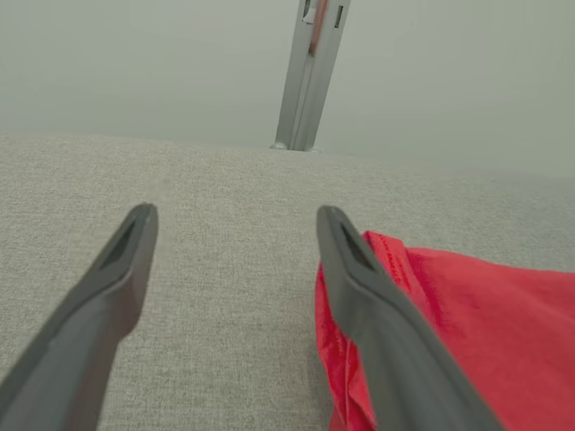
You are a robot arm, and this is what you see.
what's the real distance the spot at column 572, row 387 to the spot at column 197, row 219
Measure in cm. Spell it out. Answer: Twenty-five centimetres
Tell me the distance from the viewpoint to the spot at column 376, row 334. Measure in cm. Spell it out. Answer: Eight centimetres
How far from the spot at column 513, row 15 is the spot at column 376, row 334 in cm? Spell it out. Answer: Eighty-five centimetres
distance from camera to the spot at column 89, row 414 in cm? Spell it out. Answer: Six centimetres
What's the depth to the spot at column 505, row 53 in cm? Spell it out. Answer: Seventy-seven centimetres
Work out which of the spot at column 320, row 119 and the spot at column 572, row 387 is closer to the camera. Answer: The spot at column 572, row 387
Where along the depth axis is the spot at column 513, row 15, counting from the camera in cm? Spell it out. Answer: Seventy-four centimetres
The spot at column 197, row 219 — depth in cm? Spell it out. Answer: Thirty-one centimetres
